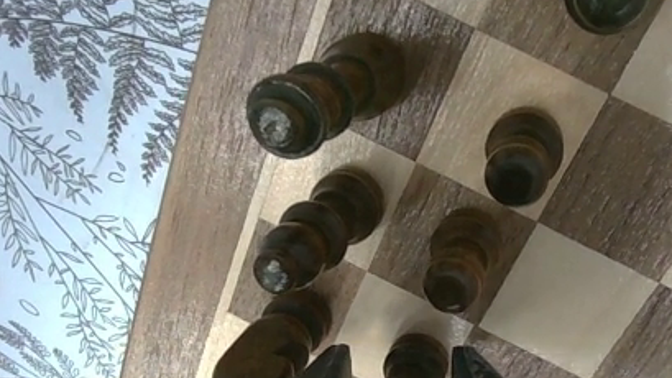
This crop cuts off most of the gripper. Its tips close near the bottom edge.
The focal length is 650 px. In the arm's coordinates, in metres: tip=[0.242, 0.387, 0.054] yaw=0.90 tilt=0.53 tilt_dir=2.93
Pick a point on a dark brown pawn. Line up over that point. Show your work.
Dark brown pawn: at (418, 360)
Where the gripper would land: (396, 365)
Error right in the picture ≈ 0.003 m
Error up in the picture ≈ -0.001 m
Picture right, in the arm's axes = (cos(yaw), sin(yaw)) = (cos(0.90), sin(0.90)) = (0.622, 0.783)
Picture up, in the arm's axes = (-sin(yaw), cos(yaw)) = (-0.783, 0.622)
Move = error right × picture right + error up × picture up = 0.003 × (0.622, 0.783) + (-0.001) × (-0.783, 0.622) = (0.003, 0.002) m
Target = tip + move = (0.242, 0.387) + (0.003, 0.002) = (0.245, 0.389) m
Length of the move = √(0.003² + 0.002²) = 0.004 m
Lined up to begin with (within 0.02 m)? 0.004 < 0.02, so yes
